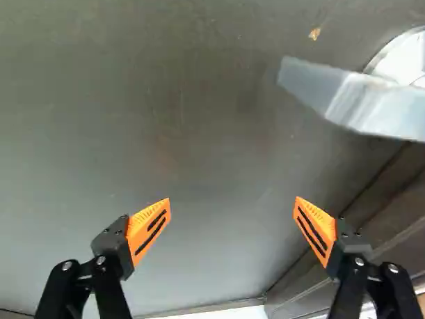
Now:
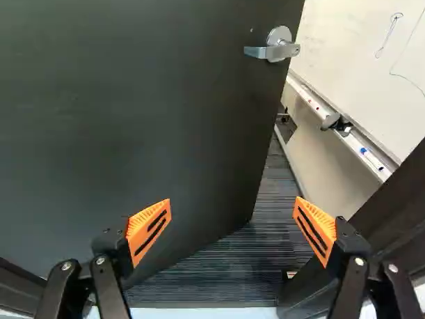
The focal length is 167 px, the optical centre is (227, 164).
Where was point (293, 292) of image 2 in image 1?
[281, 291]
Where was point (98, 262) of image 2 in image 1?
on the gripper
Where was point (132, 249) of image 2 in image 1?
on the gripper
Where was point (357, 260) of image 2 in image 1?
on the gripper
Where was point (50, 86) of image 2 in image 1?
out of view
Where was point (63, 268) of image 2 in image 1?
on the gripper
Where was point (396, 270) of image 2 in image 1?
on the gripper
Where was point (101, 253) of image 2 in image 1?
on the gripper
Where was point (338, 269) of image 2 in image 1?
on the gripper
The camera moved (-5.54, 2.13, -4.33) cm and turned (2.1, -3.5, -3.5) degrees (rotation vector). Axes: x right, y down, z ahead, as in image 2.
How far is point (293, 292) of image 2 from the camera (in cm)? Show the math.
Match in image 1: (281, 291)
Lens distortion: small
Corrected for the turn = (281, 291) rotated by (-2.1, 3.5, 3.5) degrees = (286, 307)
Disparity in y = 307 - 292 = 15 px
Pixels from centre = 307 - 164 = 143 px
Depth = (focal length * move down - pixels from centre * move ahead) / disparity = (167 * 2.13 - 143 * (-4.33)) / 15 = (355.71 - (-619.19)) / 15 = 974.9 / 15 = 65.0 cm
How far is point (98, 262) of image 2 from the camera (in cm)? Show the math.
Match in image 1: it moves with the camera, so can't triangulate
Depth ≈ 10.1 cm
